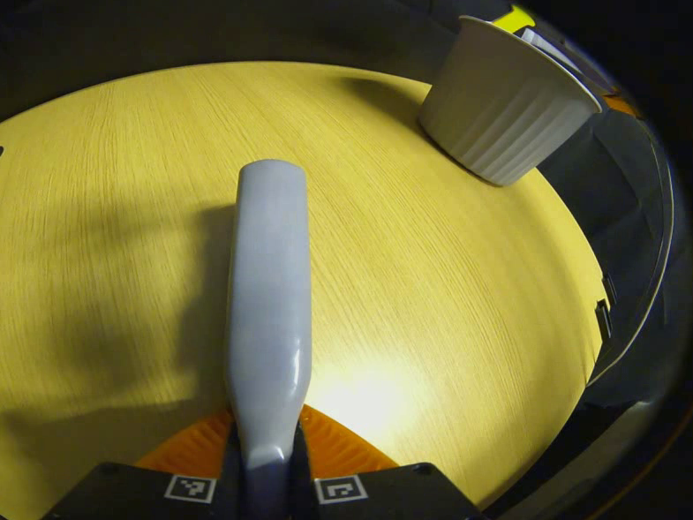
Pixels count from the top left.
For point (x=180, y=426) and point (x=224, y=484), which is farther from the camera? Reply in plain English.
I think point (x=180, y=426).
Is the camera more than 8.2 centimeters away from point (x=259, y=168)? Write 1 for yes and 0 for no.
1
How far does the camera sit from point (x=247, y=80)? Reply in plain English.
Estimated at 24.3 centimeters.
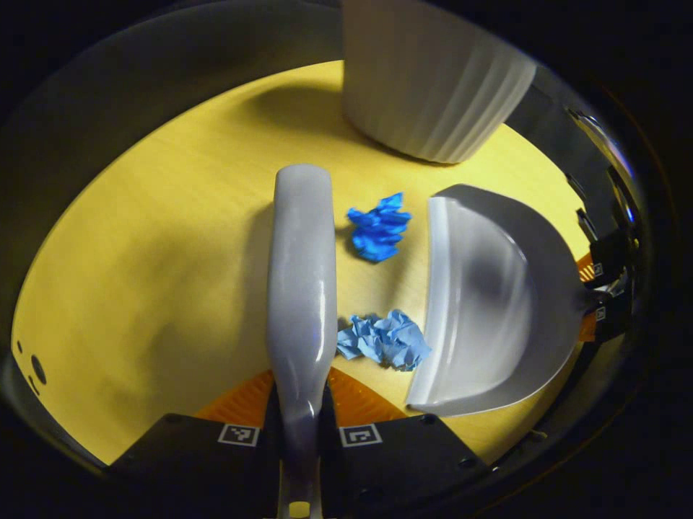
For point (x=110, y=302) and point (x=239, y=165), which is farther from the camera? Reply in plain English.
I think point (x=239, y=165).
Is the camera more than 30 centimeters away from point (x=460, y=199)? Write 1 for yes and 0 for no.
0
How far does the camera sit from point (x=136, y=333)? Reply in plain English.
Estimated at 11.6 centimeters.
